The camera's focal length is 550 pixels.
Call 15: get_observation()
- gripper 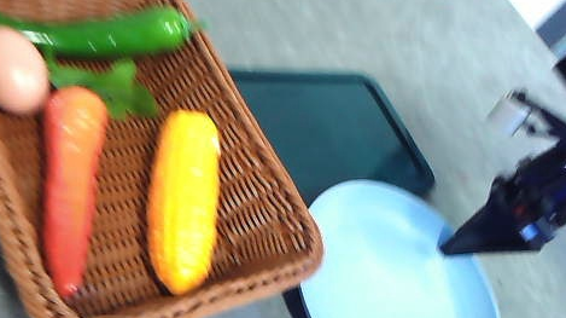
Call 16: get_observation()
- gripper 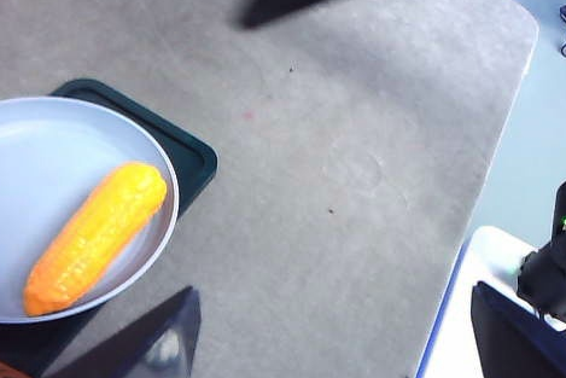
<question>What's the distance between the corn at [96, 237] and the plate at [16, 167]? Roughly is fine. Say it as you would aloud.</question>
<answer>one hundred nineteen millimetres</answer>
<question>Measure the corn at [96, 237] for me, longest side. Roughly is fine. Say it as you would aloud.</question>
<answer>one hundred thirty-six millimetres</answer>
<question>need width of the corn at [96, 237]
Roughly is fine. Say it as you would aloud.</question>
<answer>forty-three millimetres</answer>
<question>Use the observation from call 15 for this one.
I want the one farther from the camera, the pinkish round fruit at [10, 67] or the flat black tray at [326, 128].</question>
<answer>the flat black tray</answer>
